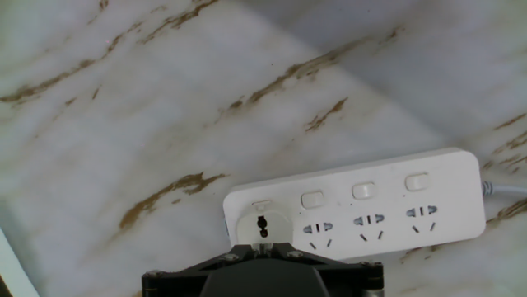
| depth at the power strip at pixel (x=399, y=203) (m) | 0.303 |
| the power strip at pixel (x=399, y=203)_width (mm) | 76 |
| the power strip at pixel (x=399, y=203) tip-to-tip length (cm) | 20.7 |
